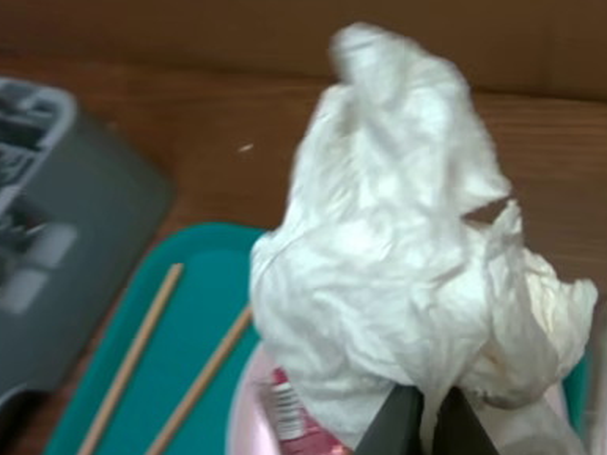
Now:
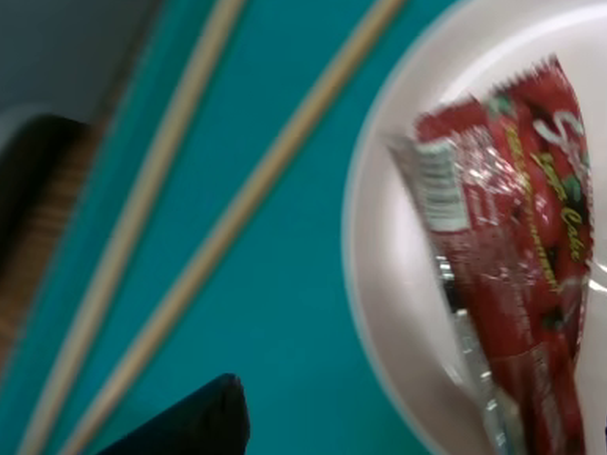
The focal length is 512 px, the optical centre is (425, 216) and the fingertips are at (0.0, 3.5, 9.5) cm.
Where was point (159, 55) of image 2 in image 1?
[110, 337]
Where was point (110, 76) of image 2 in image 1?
[73, 356]
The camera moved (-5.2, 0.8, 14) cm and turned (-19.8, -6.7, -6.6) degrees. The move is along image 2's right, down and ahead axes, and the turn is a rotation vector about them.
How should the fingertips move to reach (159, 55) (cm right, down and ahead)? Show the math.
Match in image 1: (110, 337)
Lens distortion: small
With the camera's turn undone = (110, 337) rotated by (19.8, 6.7, 6.6) degrees = (189, 125)
Disparity in y = 125 - 55 = 70 px
Pixels from centre = 125 - 216 = -91 px
Depth = (focal length * move down - pixels from centre * move ahead) / disparity = (512 * 0.8 - (-91) * 14) / 70 = (409.6 - (-1274)) / 70 = 1683.6 / 70 = 24.1 cm
Right of the camera = (x - centre x) * depth / focal length = (159 - 425) * 24.1 / 512 = -12.5 cm
Down from the camera = (y - centre y) * depth / focal length = (55 - 216) * 24.1 / 512 = -7.6 cm
Offset = (right, down, depth) - fingertips = (-12.5, -7.6, 24.1) - (0.0, 3.5, 9.5) = (-12.5, -11.1, 14.6) cm
Between the fingers? no
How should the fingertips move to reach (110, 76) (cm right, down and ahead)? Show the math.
Match in image 1: (73, 356)
Lens distortion: too large to triangulate
Depth by eye ~ 22.9 cm
Right of the camera = (x - centre x) * depth / focal length = (110 - 425) * 22.9 / 512 = -14.1 cm
Down from the camera = (y - centre y) * depth / focal length = (76 - 216) * 22.9 / 512 = -6.3 cm
Offset = (right, down, depth) - fingertips = (-14.1, -6.3, 22.9) - (0.0, 3.5, 9.5) = (-14.1, -9.8, 13.4) cm
Between the fingers? no
